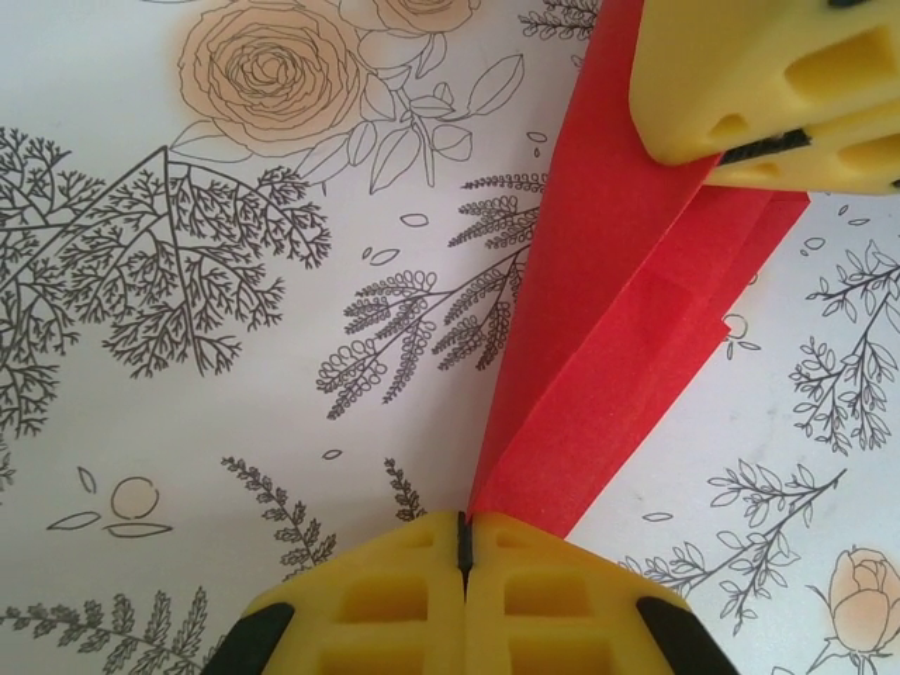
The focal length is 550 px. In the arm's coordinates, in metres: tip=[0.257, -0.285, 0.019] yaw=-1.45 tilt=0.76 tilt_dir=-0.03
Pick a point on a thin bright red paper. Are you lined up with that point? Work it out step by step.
Thin bright red paper: pixel (641, 256)
Where the gripper would land if lowered vertically: (461, 537)
Gap right in the image ≈ 0.025 m
Gap up in the image ≈ 0.043 m
Image right, in the arm's axes = (cos(yaw), sin(yaw)) = (cos(-1.45), sin(-1.45)) = (0.121, -0.993)
Image up, in the arm's axes = (-sin(yaw), cos(yaw)) = (0.993, 0.121)
Move = gap right × image right + gap up × image up = 0.025 × (0.121, -0.993) + 0.043 × (0.993, 0.121) = (0.046, -0.020) m
Goal = tip + move = (0.257, -0.285) + (0.046, -0.020) = (0.303, -0.305) m
Length of the move = √(0.046² + (-0.020)²) = 0.050 m
Lined up (within 0.02 m)? 0.050 ≥ 0.02, so no
